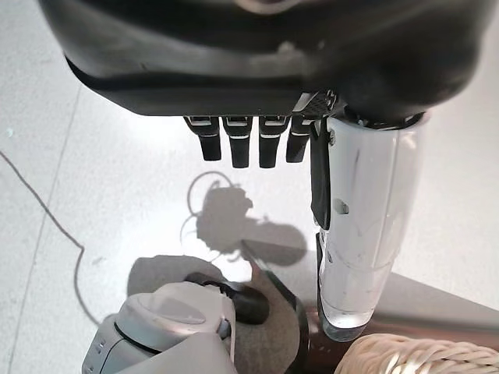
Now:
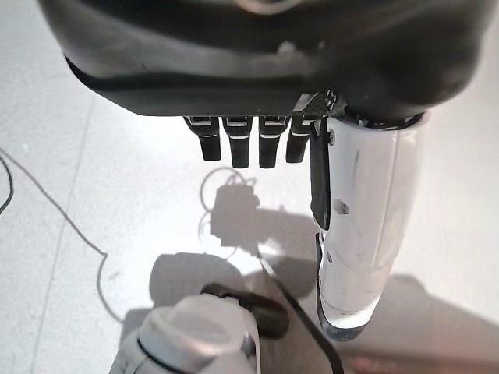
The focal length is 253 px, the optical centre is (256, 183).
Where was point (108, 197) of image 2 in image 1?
[93, 183]
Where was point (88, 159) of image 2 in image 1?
[74, 145]
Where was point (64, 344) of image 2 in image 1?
[45, 328]
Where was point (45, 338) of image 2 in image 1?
[25, 322]
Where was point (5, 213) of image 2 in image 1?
out of view
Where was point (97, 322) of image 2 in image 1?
[79, 307]
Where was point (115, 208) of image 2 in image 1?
[99, 194]
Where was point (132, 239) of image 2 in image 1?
[117, 225]
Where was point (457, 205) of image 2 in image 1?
[433, 198]
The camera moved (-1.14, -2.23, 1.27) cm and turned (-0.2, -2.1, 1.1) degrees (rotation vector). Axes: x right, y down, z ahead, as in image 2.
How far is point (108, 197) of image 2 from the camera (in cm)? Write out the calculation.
In image 1: (93, 183)
Lens distortion: small
With the camera's turn undone = (93, 183) rotated by (0.2, 2.1, -1.1) degrees = (106, 185)
Parallax in y = 185 - 197 = -12 px
Pixels from centre = 185 - 183 = 2 px
Depth = (focal length * move down - pixels from centre * move ahead) / parallax = (253 * (-2.23) - 2 * 1.27) / (-12) = (-564.19 - 2.54) / (-12) = -566.73 / (-12) = 47.2 cm
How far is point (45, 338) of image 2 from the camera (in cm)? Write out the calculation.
In image 1: (25, 322)
Lens distortion: small
With the camera's turn undone = (25, 322) rotated by (0.2, 2.1, -1.1) degrees = (44, 321)
Parallax in y = 321 - 338 = -17 px
Pixels from centre = 321 - 183 = 138 px
Depth = (focal length * move down - pixels from centre * move ahead) / parallax = (253 * (-2.23) - 138 * 1.27) / (-17) = (-564.19 - 175.26) / (-17) = -739.45 / (-17) = 43.5 cm
